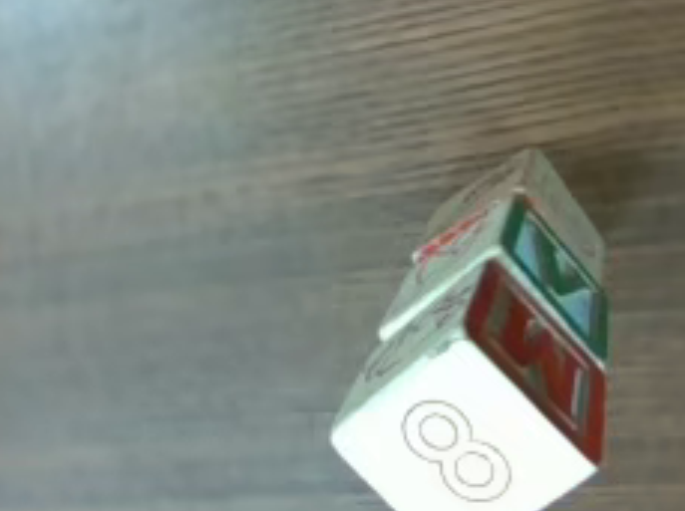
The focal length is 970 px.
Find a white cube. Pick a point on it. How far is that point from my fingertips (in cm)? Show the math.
Where the fingertips would meet: pixel (416, 468), depth ≈ 9.5 cm
White cube: pixel (471, 425), depth ≈ 14.6 cm
Ahead = object depth - fingertip depth = 14.6 - 9.5 = 5.1 cm
Right of the fingertips ≈ 0.8 cm
Down from the fingertips ≈ 1.3 cm
Distance = √(ahead² + right² + down²) = √(5.1² + 0.8² + 1.3²) = 5.3 cm
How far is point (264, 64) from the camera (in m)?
0.235
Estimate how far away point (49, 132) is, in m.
0.253
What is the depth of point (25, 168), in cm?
25.7
